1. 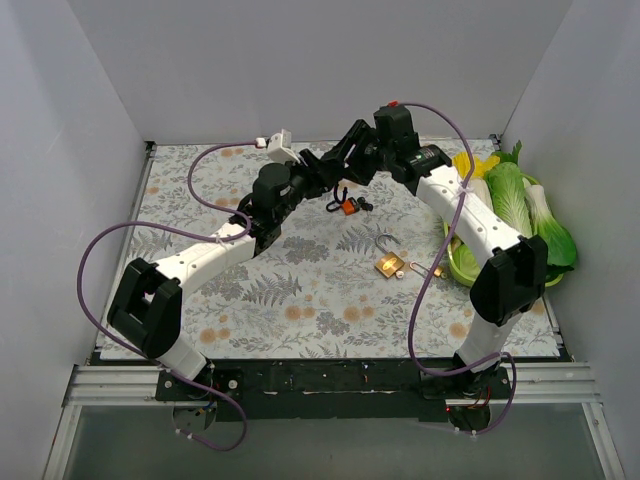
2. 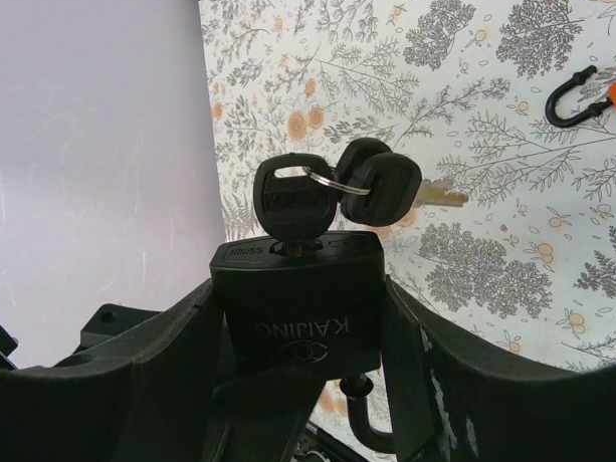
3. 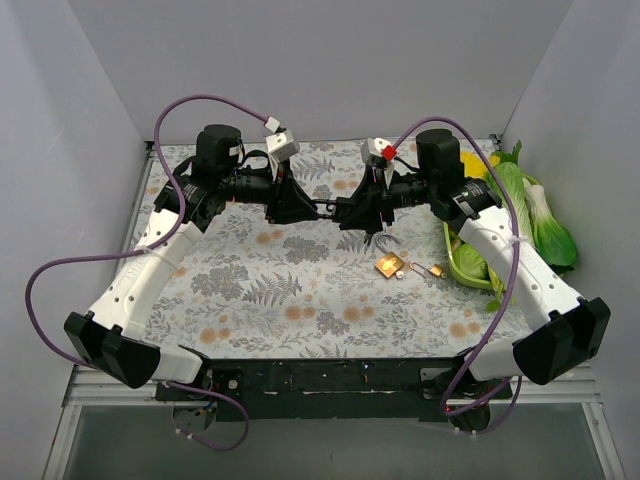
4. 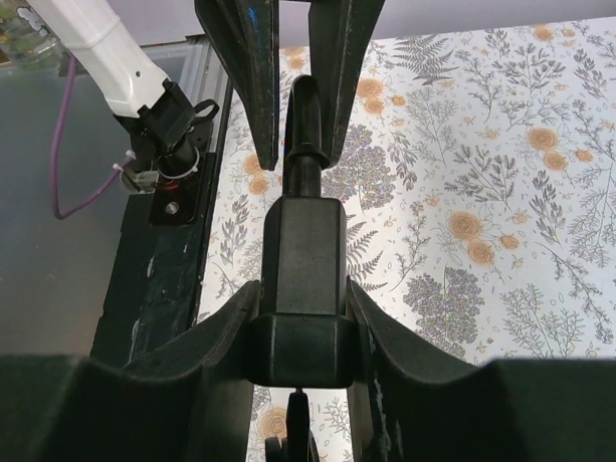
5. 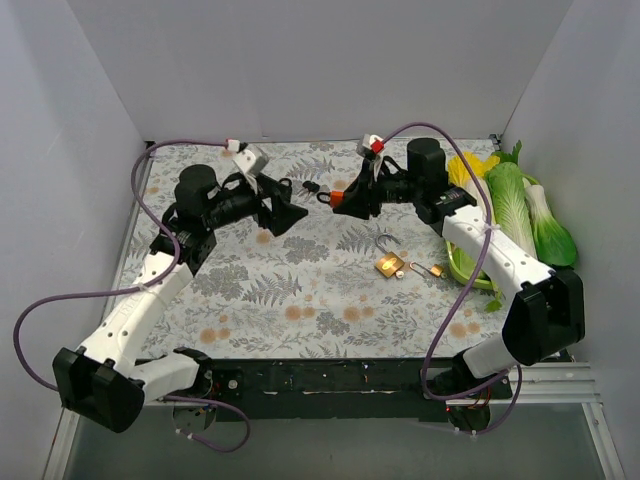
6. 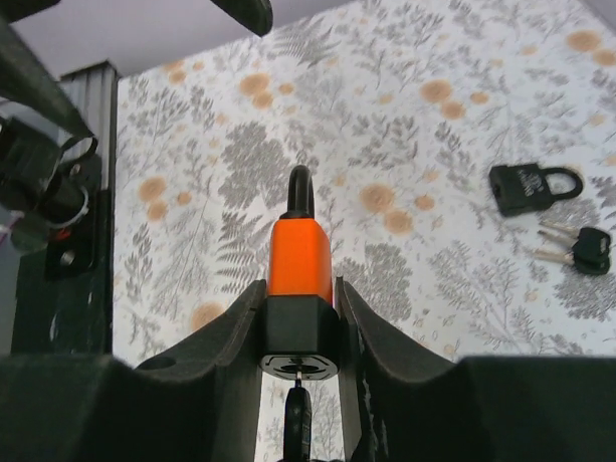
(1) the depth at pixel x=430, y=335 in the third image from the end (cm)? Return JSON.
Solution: {"answer_cm": 43.9}
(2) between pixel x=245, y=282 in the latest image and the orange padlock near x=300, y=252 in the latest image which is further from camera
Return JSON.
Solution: {"answer": "pixel x=245, y=282 in the latest image"}
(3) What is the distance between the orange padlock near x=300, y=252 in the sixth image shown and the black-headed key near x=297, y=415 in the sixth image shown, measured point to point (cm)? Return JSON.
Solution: {"answer_cm": 4.4}
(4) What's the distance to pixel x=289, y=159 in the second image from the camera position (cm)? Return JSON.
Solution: {"answer_cm": 12.2}
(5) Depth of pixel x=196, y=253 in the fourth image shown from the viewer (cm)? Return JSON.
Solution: {"answer_cm": 53.1}
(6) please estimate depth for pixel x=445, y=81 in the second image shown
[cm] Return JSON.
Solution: {"answer_cm": 36.5}
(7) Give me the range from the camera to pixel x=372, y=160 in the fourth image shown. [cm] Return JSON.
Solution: {"answer_cm": 56.6}
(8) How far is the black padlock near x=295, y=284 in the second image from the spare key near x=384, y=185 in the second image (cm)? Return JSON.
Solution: {"answer_cm": 4.1}
